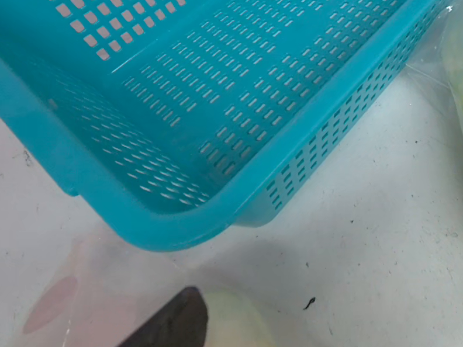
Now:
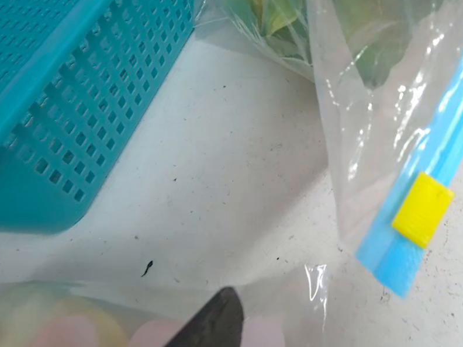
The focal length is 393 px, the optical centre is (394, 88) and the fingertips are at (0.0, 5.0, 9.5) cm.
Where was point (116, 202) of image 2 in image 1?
[299, 218]
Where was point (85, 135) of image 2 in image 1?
[304, 159]
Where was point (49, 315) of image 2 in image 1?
[246, 344]
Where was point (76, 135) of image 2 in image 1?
[299, 160]
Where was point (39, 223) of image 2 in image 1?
[251, 220]
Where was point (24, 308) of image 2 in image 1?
[229, 323]
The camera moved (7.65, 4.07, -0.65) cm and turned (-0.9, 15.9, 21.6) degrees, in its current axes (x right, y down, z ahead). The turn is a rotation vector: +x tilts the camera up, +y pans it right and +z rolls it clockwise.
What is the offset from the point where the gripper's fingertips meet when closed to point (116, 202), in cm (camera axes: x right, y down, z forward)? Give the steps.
In image 1: (299, 218)
Lens distortion: small
Without the rotation = (299, 218) rotated by (0.9, -15.9, -21.6) degrees = (237, 273)
Shift in x = 237 - 116 = 121 px
Pixels from centre = 237 - 394 = -157 px
Depth = (focal length * move right - pixels from centre * move ahead) / shift = (393 * 7.65 - (-157) * (-0.65)) / 121 = (3006.45 - 102.05) / 121 = 2904.4 / 121 = 24.0 cm
Right of the camera: about -17.1 cm
Down from the camera: about 6.5 cm
From the fingertips = (right, down, depth) - fingertips = (-17.1, 6.5, 24.0) - (0.0, 5.0, 9.5) = (-17.1, 1.5, 14.5) cm
Between the fingers? no
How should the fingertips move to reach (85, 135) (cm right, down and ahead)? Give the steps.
In image 1: (304, 159)
Lens distortion: small
Without the rotation = (304, 159) rotated by (0.9, -15.9, -21.6) degrees = (218, 212)
Shift in x = 218 - 85 = 133 px
Pixels from centre = 218 - 394 = -176 px
Depth = (focal length * move right - pixels from centre * move ahead) / shift = (393 * 7.65 - (-176) * (-0.65)) / 133 = (3006.45 - 114.4) / 133 = 2892.05 / 133 = 21.7 cm
Right of the camera: about -17.2 cm
Down from the camera: about 2.4 cm
From the fingertips = (right, down, depth) - fingertips = (-17.2, 2.4, 21.7) - (0.0, 5.0, 9.5) = (-17.2, -2.6, 12.2) cm
Between the fingers? no
